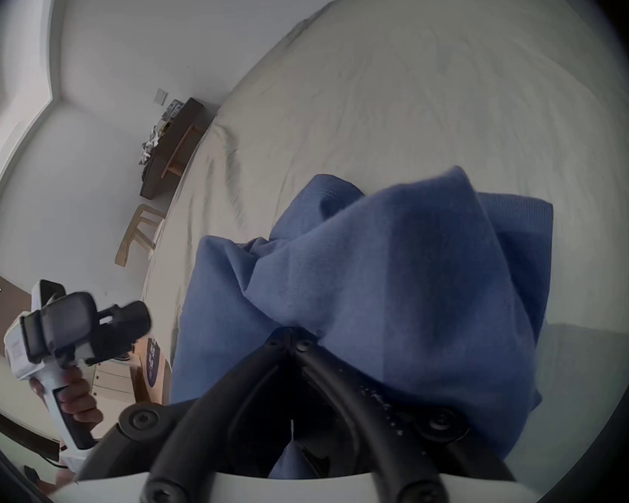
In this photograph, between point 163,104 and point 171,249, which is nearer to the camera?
point 171,249

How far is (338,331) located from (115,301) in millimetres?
2350

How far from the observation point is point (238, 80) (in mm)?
1098

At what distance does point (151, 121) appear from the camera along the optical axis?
4.533ft

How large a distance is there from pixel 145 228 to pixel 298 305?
2142 millimetres

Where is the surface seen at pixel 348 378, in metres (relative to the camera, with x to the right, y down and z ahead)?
(0.012, 0.044, 0.066)

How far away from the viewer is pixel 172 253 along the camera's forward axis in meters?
0.466

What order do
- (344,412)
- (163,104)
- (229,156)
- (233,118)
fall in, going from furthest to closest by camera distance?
(163,104) > (233,118) > (229,156) > (344,412)

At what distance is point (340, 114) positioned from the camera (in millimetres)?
182

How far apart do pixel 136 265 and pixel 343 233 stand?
2300 millimetres

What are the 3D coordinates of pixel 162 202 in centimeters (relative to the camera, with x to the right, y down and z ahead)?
(-156.5, -49.1, 180.7)

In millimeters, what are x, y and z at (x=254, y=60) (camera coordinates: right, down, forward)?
(-353, -1200, 953)

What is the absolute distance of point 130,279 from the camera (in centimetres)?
155.1

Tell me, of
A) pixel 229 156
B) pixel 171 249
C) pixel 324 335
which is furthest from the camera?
pixel 171 249

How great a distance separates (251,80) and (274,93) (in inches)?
22.85

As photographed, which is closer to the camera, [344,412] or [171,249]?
[344,412]

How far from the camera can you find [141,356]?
2.715 m

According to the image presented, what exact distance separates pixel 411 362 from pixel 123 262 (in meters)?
1.785

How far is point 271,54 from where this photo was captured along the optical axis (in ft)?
2.437

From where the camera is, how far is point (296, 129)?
0.229 metres

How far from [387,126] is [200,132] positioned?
1.552 m

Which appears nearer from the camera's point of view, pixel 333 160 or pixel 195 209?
pixel 333 160

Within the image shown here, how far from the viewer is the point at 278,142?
24.9 centimetres
